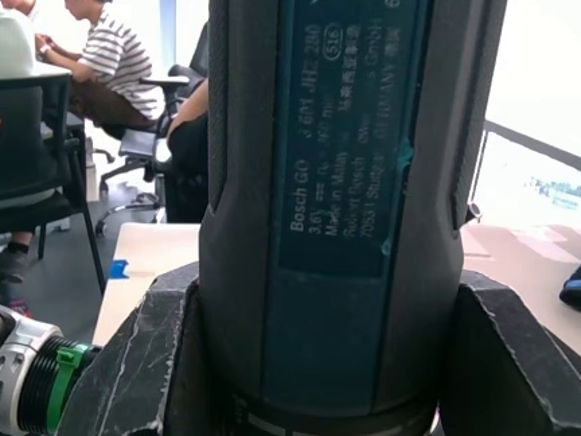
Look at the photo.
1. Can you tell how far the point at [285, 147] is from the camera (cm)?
approximately 6cm
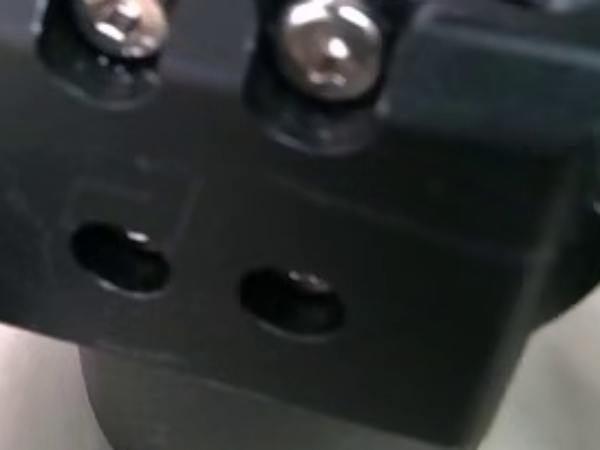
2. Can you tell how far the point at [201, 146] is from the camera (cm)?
approximately 5cm
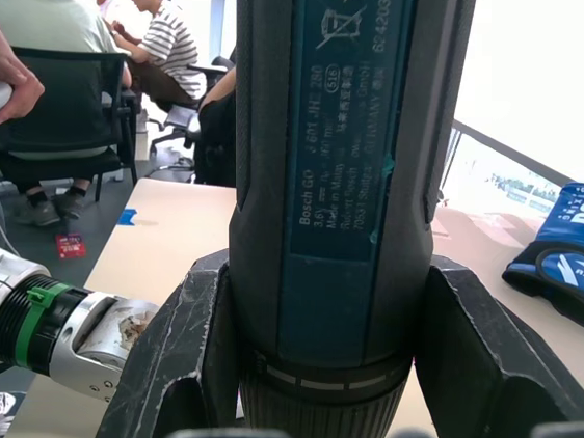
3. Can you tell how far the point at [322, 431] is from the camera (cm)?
approximately 8cm
